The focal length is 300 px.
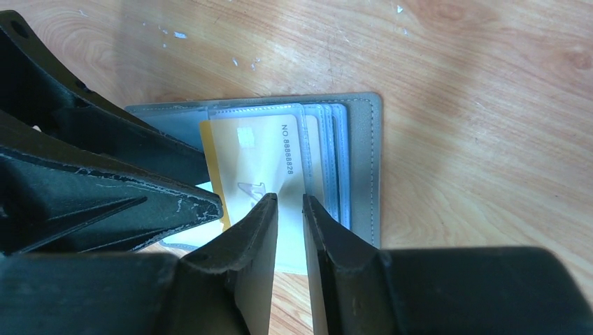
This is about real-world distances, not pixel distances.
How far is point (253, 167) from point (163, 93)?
80 mm

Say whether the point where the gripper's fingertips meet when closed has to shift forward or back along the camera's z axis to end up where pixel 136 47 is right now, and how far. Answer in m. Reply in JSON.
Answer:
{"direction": "forward", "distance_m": 0.031}

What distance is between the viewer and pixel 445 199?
0.446ft

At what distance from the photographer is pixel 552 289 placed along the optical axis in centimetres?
3.1

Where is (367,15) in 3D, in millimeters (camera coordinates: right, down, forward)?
(31, -63, 125)

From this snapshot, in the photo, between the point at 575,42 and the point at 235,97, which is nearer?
the point at 575,42

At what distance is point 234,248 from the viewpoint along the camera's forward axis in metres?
0.080

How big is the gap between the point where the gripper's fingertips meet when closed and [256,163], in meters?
0.023

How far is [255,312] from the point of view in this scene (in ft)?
0.244

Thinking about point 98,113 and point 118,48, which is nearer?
point 98,113

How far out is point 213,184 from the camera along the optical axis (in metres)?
0.166

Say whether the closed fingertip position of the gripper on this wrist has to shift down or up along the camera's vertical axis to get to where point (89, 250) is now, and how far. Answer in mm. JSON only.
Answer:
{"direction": "down", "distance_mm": 20}

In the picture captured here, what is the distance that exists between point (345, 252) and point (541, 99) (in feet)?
0.320

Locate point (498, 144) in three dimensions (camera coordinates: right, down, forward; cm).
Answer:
(8.3, -0.9, 12.1)

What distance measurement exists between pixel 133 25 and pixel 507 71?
0.193 m

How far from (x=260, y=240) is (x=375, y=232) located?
8.5 centimetres

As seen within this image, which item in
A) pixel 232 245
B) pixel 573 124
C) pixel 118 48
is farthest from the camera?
pixel 118 48

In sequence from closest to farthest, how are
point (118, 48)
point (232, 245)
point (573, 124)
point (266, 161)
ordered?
point (232, 245)
point (573, 124)
point (266, 161)
point (118, 48)

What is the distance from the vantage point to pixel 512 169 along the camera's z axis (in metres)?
0.121

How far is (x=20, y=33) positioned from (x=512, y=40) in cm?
20.6

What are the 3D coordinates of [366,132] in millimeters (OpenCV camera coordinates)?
(34, -15, 138)

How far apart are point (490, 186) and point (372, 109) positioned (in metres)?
0.060

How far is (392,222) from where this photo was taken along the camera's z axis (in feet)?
0.492

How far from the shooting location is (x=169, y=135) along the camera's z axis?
0.162 metres

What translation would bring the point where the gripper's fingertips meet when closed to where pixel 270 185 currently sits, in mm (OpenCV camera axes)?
(-6, -8, 7)

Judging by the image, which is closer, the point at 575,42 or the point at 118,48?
the point at 575,42

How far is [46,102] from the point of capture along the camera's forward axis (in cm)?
13.8
